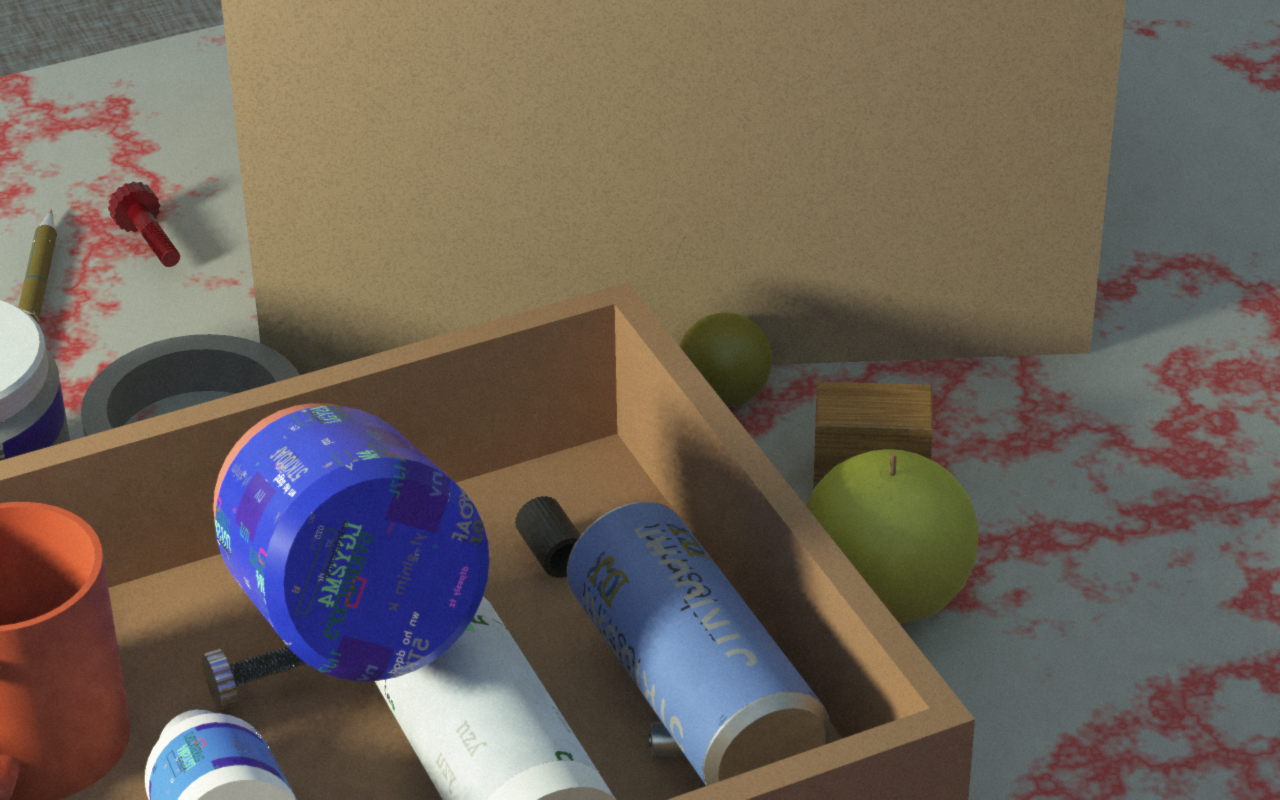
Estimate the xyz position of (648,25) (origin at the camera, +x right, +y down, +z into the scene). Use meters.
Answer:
(0.004, -0.158, 1.264)

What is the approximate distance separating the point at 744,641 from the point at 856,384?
0.658 ft

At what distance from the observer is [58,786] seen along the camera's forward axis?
115.9 centimetres

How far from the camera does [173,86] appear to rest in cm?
157.3

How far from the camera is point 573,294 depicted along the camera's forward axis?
1.349 meters

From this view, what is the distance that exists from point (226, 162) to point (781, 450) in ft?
1.177

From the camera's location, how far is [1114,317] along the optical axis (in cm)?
140.4

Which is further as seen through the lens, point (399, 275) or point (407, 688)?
point (399, 275)

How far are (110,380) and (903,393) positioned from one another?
0.353m

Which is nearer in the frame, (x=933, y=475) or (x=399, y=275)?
(x=933, y=475)

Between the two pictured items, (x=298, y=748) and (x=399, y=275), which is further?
(x=399, y=275)

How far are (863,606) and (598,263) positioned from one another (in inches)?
10.46

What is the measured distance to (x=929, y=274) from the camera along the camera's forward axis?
4.433 feet

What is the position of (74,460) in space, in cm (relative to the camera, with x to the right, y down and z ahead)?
(-22.9, 2.5, 121.4)

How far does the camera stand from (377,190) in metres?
1.310

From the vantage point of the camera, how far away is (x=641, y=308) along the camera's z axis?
1.289 metres

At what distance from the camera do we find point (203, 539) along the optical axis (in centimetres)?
126.7

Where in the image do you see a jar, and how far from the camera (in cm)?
(350, 541), 108.9 cm
